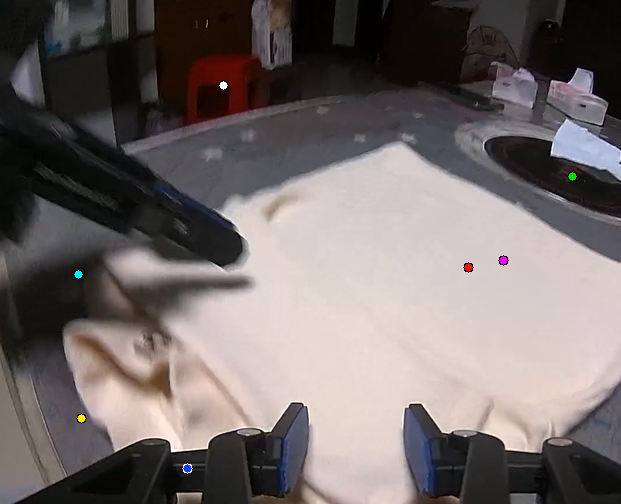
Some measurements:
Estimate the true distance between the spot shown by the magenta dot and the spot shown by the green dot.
It comes to 28.4 cm.
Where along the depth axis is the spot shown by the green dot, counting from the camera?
I'd say 46.5 cm.
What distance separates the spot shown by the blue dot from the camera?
Roughly 8.5 cm from the viewpoint.
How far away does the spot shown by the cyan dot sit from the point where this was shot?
About 27.0 cm from the camera.
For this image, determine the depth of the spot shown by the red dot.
Looks like 27.2 cm.
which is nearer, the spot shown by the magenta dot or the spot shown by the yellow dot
The spot shown by the yellow dot is closer.
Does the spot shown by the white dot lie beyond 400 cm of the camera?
Nope.
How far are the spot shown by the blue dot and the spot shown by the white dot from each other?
They're about 207.9 cm apart.
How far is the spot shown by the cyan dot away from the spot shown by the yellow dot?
12.2 cm or so.
